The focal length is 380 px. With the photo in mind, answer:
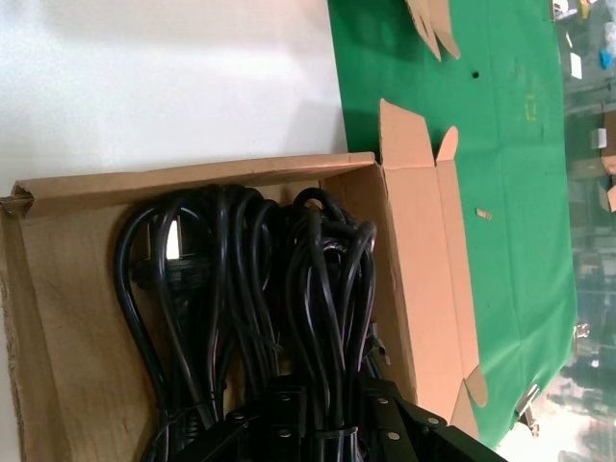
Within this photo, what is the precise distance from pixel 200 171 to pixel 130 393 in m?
0.118

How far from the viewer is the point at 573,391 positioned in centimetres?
336.0

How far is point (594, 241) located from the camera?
3.458m

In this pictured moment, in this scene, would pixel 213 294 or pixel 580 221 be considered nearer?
pixel 213 294

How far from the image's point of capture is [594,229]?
341.5 centimetres

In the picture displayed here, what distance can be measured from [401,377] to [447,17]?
385 millimetres

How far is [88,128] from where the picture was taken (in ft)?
0.591

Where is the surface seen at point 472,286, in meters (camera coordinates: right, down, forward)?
(0.189, 0.062, 0.439)

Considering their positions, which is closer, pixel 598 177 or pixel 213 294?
pixel 213 294

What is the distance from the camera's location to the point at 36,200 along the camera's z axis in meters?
0.134

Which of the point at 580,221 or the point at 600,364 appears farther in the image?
the point at 600,364

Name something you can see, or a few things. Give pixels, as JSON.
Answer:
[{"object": "black cords", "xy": [261, 290]}]

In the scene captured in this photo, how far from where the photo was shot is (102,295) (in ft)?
0.598

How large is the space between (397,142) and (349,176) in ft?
0.202

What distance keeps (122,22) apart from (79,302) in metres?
0.142

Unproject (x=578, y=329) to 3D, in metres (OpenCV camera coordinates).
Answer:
(0.504, 0.180, 0.699)

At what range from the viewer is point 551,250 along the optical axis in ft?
2.035

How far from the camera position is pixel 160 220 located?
17.3 cm
